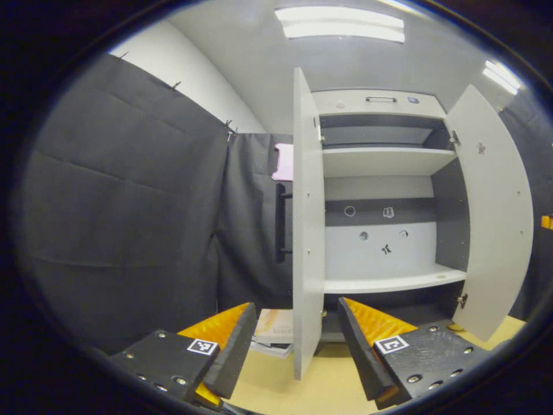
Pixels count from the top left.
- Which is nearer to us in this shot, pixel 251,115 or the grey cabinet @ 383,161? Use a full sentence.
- From the camera's viewpoint, the closer of pixel 251,115 and the grey cabinet @ 383,161 is the grey cabinet @ 383,161.
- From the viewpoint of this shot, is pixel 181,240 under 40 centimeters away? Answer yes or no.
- no
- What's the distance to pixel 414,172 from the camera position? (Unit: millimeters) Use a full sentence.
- In this image, the depth of pixel 414,172 is roughly 579 millimeters.
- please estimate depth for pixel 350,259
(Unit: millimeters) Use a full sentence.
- The camera sees pixel 350,259 at a depth of 664 millimeters.
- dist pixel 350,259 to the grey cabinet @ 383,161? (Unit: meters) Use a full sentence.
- Taking depth into account, pixel 350,259 and the grey cabinet @ 383,161 are 0.439 meters apart.
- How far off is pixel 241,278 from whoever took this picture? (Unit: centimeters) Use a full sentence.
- The range from the camera to pixel 241,278 is 104.3 centimeters.
